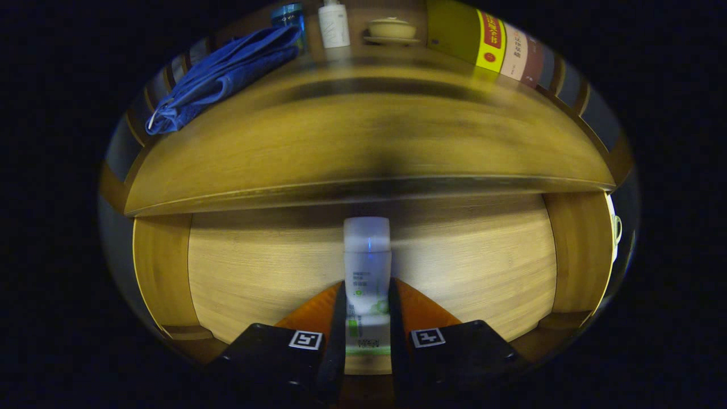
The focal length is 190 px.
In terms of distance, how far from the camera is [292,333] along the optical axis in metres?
0.059

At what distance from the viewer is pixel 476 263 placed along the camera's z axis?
0.138 m

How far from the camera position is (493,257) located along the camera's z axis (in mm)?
139

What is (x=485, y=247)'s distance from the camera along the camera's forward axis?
5.51 inches

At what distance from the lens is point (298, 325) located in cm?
7.2
